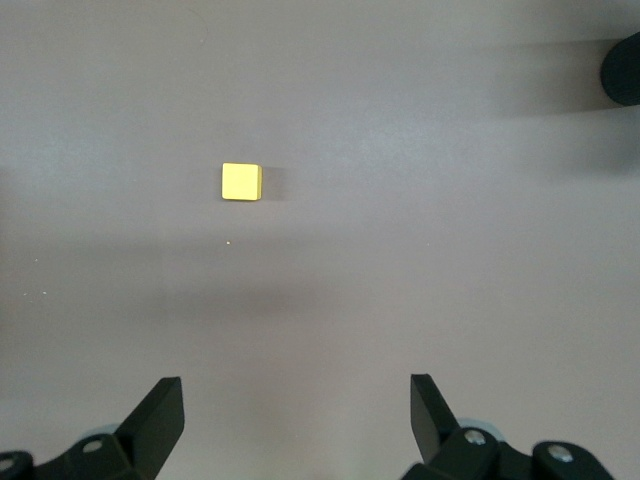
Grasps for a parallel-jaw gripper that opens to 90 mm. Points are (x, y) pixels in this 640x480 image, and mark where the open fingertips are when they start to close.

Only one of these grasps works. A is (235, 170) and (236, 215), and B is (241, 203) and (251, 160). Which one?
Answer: B

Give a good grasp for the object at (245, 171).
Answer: [[225, 199], [266, 163]]

